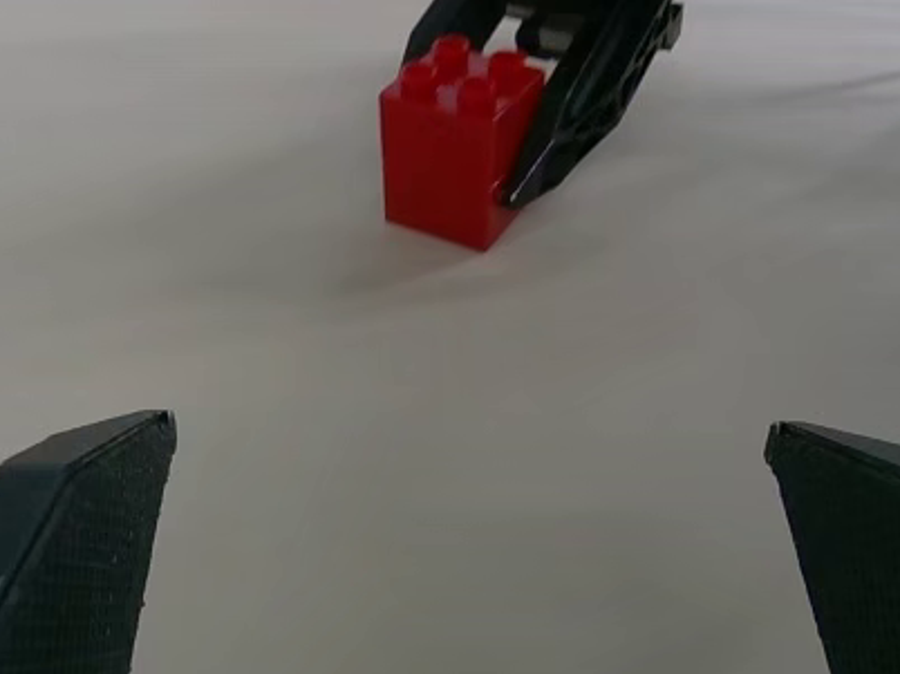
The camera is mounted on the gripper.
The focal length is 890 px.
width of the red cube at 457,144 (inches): 1.5
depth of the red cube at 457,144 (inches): 8.9
